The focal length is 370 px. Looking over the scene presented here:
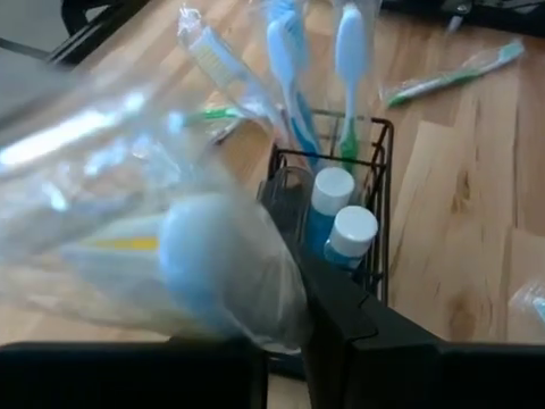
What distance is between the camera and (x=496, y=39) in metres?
0.480

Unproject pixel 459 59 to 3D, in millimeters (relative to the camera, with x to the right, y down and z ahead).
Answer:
(222, -173, 456)

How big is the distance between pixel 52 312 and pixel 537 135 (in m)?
0.474

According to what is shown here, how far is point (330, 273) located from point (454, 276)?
9.83 inches

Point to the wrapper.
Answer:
(209, 273)

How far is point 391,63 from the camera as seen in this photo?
1.483ft

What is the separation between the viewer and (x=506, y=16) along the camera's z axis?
48.0 centimetres

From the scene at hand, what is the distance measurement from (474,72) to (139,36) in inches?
16.51

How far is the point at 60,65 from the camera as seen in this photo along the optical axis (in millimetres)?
433

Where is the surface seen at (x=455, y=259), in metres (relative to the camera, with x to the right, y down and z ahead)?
(0.147, 0.045, 0.307)

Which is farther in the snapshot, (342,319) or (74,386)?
(342,319)

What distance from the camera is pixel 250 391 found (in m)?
0.039

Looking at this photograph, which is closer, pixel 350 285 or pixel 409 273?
pixel 350 285

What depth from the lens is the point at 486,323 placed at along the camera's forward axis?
27.8cm

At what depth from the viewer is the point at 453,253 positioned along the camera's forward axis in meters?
0.310

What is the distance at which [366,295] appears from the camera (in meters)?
0.076

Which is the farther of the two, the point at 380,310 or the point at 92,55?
the point at 92,55

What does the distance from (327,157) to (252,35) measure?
0.323 meters
